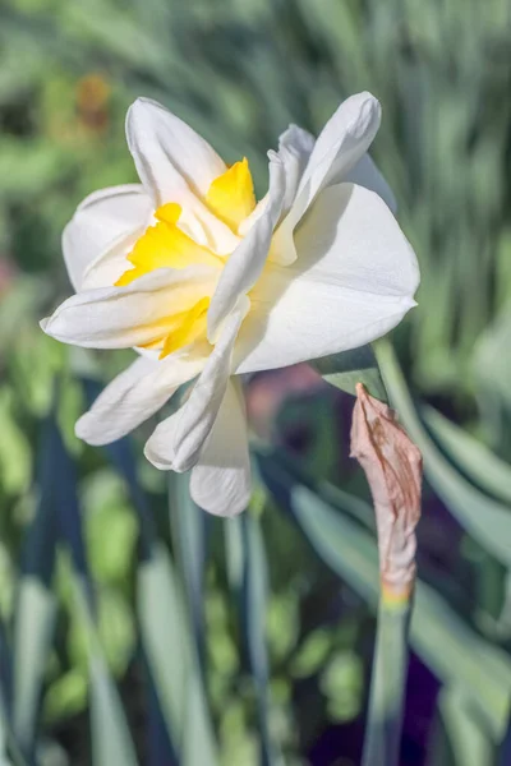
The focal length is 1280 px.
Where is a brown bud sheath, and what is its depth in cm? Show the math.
Pixel: (390, 488)
Edges: (359, 383), (405, 598)
Size in pixels = √((405 - 359)² + (598 - 383)²) = 220 px
True size ≈ 4.5 cm
Distance from the camera = focal length × true size / size in pixels = 1280 × 4.5 / 220 = 26.2 cm
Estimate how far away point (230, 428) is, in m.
0.27
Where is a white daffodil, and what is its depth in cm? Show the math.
Pixel: (230, 281)
Edges: (88, 442), (380, 109)
Size in pixels = √((380 - 88)² + (442 - 109)²) = 443 px
True size ≈ 9.2 cm
Distance from the camera = focal length × true size / size in pixels = 1280 × 9.2 / 443 = 26.6 cm
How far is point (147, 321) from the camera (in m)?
0.26
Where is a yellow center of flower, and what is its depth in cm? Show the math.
Pixel: (189, 253)
Edges: (146, 347), (243, 158)
Size in pixels = √((243 - 146)² + (347 - 158)²) = 212 px
True size ≈ 4.5 cm
Distance from the camera = focal length × true size / size in pixels = 1280 × 4.5 / 212 = 27.2 cm
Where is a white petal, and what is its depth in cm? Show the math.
Pixel: (331, 285)
Edges: (247, 372), (394, 217)
Size in pixels = √((394 - 247)² + (372 - 217)²) = 214 px
True size ≈ 4.4 cm
Distance from the camera = focal length × true size / size in pixels = 1280 × 4.4 / 214 = 26.3 cm
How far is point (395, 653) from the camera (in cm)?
27.5
